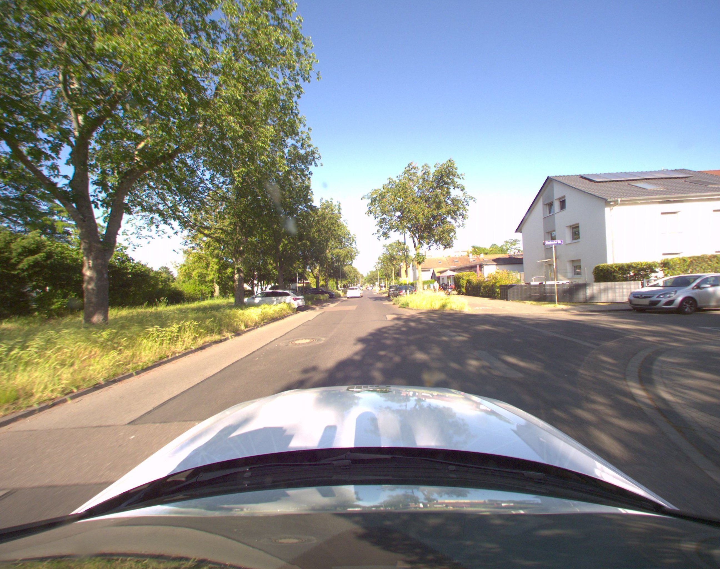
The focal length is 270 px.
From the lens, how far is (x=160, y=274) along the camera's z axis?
70.5ft

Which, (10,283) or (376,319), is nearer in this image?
(376,319)

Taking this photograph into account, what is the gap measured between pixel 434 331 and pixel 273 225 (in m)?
14.6

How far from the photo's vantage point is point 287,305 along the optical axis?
628 inches

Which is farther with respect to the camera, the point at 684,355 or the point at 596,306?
the point at 596,306

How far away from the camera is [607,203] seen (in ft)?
60.0

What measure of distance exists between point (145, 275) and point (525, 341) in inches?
945

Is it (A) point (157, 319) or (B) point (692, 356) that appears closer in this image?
(B) point (692, 356)

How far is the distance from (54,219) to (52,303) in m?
13.0

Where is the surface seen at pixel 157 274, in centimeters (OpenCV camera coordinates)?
(-1646, -64, 2136)

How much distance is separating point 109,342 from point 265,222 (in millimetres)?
12004

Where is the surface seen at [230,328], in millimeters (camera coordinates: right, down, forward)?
(-4898, 1634, 9812)

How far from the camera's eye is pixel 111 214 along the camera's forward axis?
9024mm

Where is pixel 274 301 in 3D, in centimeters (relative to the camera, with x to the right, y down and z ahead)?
(-599, 120, 1788)

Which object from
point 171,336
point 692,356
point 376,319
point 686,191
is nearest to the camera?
point 692,356

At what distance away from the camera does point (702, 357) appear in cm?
494

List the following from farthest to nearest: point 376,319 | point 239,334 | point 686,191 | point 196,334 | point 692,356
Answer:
point 686,191, point 376,319, point 239,334, point 196,334, point 692,356

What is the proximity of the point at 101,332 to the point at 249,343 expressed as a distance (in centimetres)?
315

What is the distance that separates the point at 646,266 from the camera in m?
14.7

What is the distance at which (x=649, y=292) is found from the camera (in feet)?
34.0

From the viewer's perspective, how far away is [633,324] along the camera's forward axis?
821 cm

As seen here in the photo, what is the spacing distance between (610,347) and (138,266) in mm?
24848

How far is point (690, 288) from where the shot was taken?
32.2 ft
